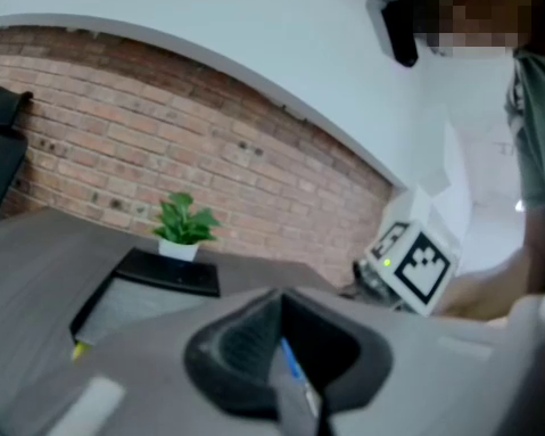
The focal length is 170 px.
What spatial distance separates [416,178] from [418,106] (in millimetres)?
589

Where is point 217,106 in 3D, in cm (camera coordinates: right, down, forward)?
(-20.5, -40.2, 54.3)

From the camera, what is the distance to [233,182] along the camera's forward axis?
2.104ft

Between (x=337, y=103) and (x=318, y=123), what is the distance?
12.0 cm

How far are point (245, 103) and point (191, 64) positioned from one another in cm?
25.1

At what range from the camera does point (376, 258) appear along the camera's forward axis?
0.16 m

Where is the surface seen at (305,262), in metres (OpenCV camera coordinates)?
(0.175, 0.240, 0.904)

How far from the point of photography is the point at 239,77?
494 mm

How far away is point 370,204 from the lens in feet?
3.43

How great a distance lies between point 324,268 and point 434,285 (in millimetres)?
926

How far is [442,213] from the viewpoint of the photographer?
1.49 meters

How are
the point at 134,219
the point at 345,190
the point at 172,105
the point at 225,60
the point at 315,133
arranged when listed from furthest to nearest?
the point at 345,190 → the point at 315,133 → the point at 134,219 → the point at 172,105 → the point at 225,60

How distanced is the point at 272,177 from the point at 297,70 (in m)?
0.43

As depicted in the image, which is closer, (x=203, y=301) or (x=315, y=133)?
(x=203, y=301)

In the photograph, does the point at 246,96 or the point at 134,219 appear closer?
the point at 134,219

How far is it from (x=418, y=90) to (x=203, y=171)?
64.24 inches

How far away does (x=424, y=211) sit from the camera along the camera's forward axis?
1.07 meters

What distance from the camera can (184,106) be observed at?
49.9cm

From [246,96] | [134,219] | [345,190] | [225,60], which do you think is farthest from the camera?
[345,190]

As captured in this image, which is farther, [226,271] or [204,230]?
[226,271]

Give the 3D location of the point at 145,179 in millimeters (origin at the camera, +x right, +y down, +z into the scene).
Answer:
(-434, -124, 508)

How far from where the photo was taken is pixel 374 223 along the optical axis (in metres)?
1.11

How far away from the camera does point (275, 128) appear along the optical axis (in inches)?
25.82
